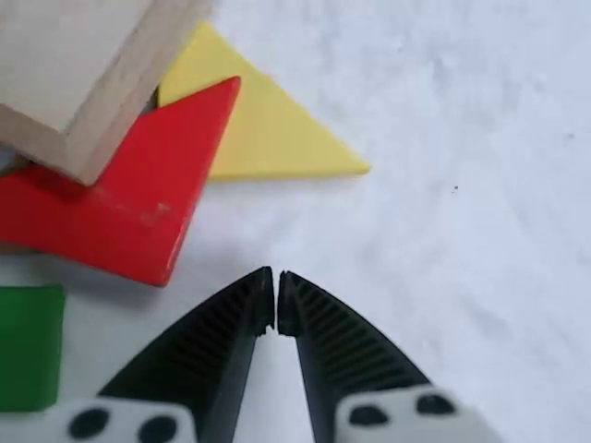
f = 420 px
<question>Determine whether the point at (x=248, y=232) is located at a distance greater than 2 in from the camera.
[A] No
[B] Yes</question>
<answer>B</answer>
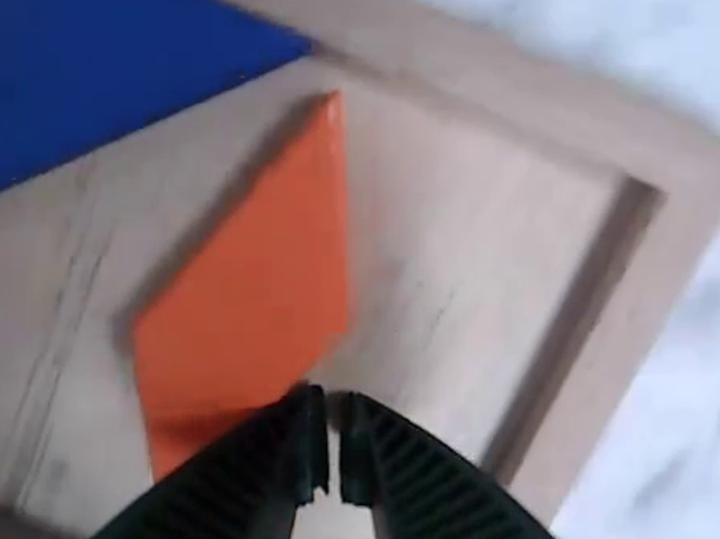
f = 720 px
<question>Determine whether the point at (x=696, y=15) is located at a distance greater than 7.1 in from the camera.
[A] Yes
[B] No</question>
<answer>B</answer>
